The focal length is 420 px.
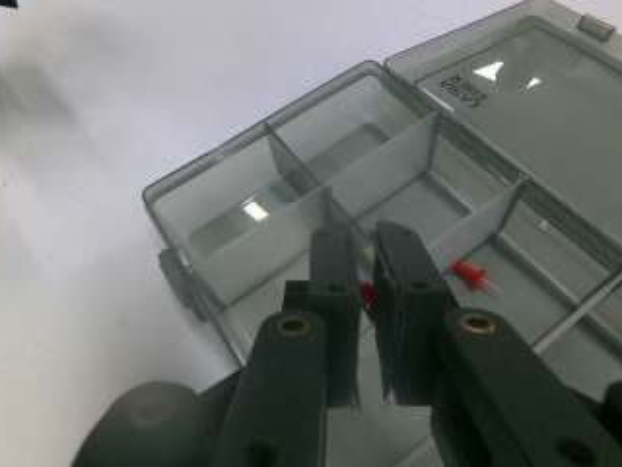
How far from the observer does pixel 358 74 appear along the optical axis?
0.211 metres

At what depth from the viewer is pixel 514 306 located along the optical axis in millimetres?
179

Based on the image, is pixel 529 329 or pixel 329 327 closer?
pixel 329 327

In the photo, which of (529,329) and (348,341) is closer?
(348,341)

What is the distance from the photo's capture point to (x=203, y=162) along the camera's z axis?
0.193 metres

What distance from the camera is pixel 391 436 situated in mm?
161

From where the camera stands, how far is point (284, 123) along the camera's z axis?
205 millimetres

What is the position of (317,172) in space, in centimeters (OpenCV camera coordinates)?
(0.4, -3.3, 22.8)

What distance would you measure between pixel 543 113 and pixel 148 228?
0.726 feet

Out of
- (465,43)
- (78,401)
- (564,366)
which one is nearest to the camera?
(564,366)

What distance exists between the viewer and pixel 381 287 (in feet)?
0.284

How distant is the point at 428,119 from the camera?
18.5 centimetres

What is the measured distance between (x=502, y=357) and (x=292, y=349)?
3.1 centimetres

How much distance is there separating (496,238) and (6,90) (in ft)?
1.114

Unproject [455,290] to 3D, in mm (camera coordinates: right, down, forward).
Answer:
(64, 25, 184)

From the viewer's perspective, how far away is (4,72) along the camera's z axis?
0.316 meters

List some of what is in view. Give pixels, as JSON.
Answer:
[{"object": "small red push pin", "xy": [364, 290]}]

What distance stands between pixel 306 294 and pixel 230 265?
0.317 ft
